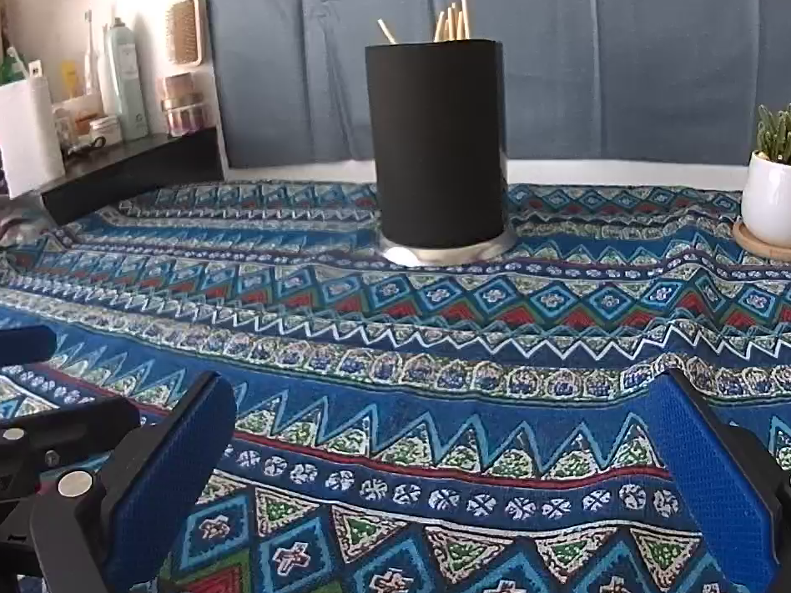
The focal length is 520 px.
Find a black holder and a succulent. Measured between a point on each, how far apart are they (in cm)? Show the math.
Black holder: at (437, 96), depth ≈ 34.8 cm
Succulent: at (785, 137), depth ≈ 33.0 cm
Offset across the image ≈ 27.5 cm
Depth offset = 34.8 - 33.0 = 1.8 cm
Total distance = √(offset across the image² + depth offset²) = √(27.5² + 1.8²) = 27.6 cm
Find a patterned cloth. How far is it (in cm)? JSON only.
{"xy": [442, 540], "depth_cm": 15.8}
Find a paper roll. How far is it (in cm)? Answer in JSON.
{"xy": [20, 107], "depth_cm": 49.2}
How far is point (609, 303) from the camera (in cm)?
30.9
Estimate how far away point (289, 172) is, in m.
0.766
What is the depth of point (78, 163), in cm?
64.7
